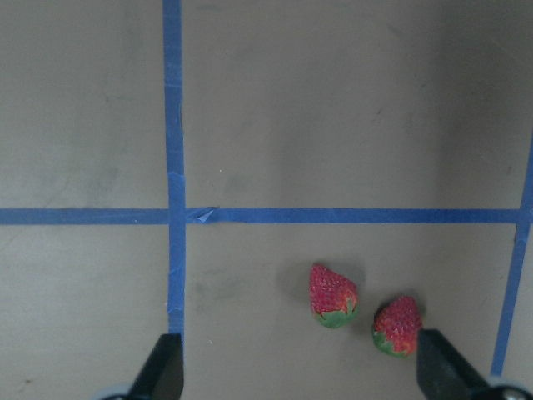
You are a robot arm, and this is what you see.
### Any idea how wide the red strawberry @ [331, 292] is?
Approx. 0.028 meters.

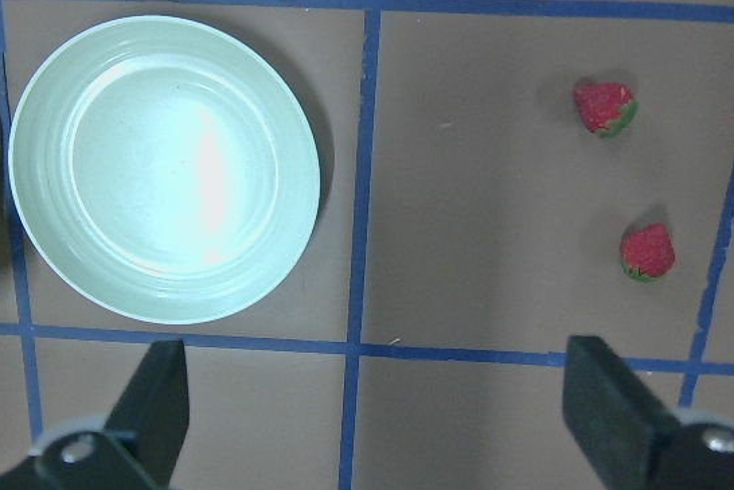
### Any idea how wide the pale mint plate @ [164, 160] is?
Approx. 0.195 meters.

